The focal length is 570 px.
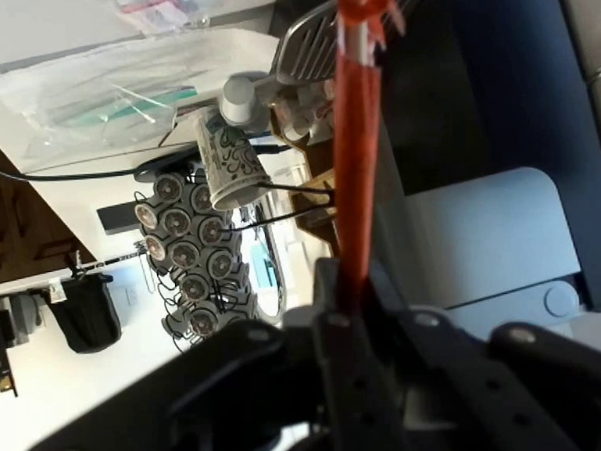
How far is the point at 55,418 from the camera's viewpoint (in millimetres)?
3279

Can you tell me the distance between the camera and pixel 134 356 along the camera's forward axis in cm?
344.1

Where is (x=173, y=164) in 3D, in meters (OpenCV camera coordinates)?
(-0.214, -0.102, 0.945)

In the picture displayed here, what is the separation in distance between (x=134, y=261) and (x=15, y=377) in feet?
3.227

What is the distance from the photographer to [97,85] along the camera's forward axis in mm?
570

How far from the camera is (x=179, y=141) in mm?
865

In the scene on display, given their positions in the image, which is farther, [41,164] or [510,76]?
[41,164]

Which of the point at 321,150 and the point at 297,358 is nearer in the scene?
the point at 297,358

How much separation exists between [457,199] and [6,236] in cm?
300.6

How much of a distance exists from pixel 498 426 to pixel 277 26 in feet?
1.582

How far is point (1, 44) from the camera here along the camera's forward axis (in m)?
0.446

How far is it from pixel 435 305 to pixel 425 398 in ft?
1.155

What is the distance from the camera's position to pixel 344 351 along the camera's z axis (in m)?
0.110

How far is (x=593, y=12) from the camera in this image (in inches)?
14.06

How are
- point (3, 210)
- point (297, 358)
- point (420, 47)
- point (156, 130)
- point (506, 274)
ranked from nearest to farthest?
1. point (297, 358)
2. point (506, 274)
3. point (420, 47)
4. point (156, 130)
5. point (3, 210)

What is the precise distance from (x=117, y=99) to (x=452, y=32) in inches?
13.80

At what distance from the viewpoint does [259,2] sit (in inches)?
19.72

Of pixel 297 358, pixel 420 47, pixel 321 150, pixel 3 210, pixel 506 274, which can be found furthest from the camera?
pixel 3 210

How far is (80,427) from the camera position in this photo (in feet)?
0.287

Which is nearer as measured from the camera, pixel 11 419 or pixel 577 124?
pixel 577 124

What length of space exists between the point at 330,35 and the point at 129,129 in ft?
0.990

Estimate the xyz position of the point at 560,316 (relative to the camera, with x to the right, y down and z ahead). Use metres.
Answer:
(0.196, 0.070, 0.457)

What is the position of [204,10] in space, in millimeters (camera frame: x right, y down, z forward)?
(-82, -182, 481)
